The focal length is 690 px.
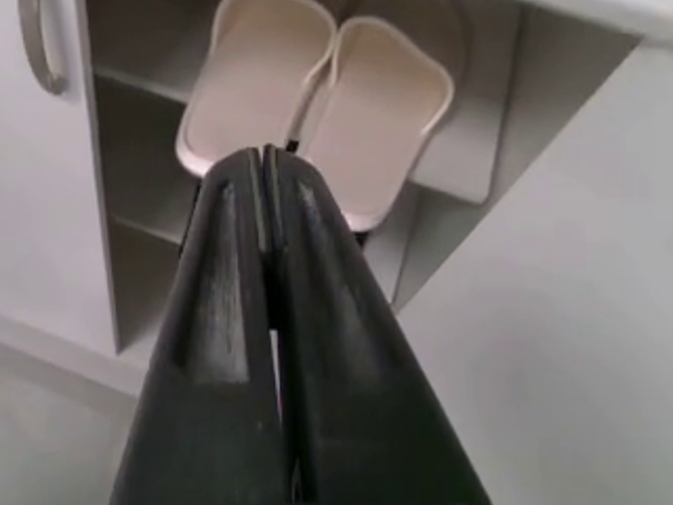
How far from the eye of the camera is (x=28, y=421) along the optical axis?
927 millimetres

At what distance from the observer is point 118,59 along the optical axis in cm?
52.5

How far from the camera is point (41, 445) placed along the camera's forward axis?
0.922m

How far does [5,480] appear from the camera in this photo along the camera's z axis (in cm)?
89.8

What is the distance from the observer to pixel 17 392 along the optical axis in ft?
3.049

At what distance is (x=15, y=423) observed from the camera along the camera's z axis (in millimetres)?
924

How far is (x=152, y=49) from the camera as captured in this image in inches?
21.31
